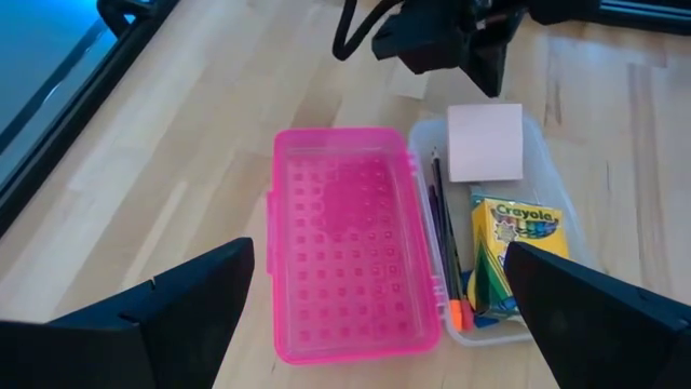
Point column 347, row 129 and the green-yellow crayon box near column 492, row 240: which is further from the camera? Point column 347, row 129
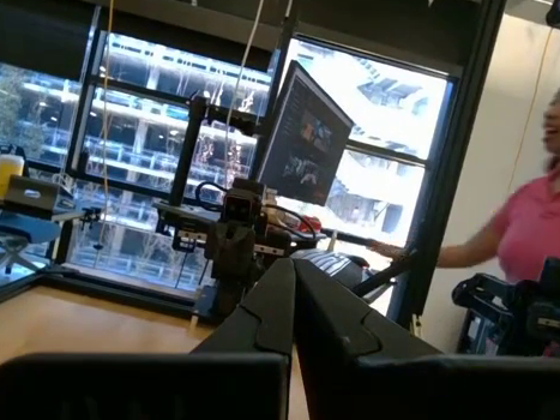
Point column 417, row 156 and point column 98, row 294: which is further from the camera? Point column 417, row 156
